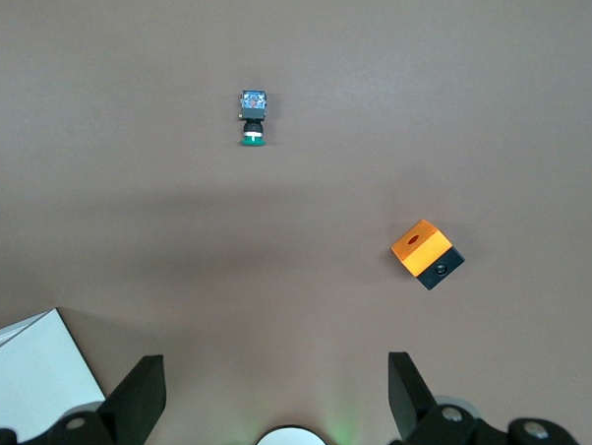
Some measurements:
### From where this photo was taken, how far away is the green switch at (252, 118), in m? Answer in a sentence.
From the viewpoint of this photo, the green switch at (252, 118) is 0.565 metres away.

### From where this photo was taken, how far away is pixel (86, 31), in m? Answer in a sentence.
From the viewpoint of this photo, pixel (86, 31) is 0.563 metres away.

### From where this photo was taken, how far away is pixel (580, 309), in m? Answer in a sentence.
From the viewpoint of this photo, pixel (580, 309) is 0.648 metres away.

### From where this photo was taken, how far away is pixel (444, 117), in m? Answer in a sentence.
From the viewpoint of this photo, pixel (444, 117) is 0.580 metres away.

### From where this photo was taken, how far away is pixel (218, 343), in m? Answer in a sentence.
From the viewpoint of this photo, pixel (218, 343) is 0.679 metres away.

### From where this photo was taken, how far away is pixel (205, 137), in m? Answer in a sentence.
From the viewpoint of this photo, pixel (205, 137) is 0.596 metres away.

